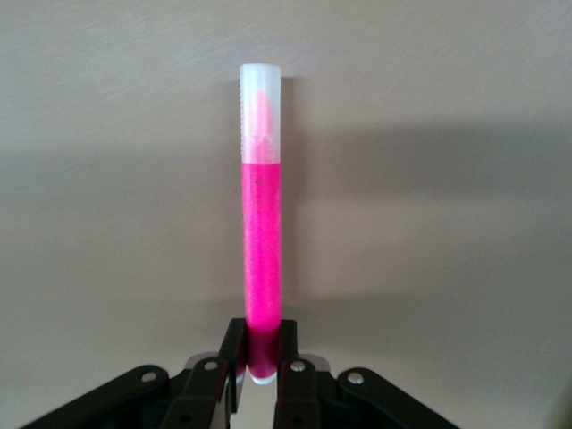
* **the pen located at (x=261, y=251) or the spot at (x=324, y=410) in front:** the spot at (x=324, y=410)
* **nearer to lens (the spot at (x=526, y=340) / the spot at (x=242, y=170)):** the spot at (x=242, y=170)
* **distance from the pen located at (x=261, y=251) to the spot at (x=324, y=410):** 2.4 inches
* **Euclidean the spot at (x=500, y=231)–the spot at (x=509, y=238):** 0.2 inches
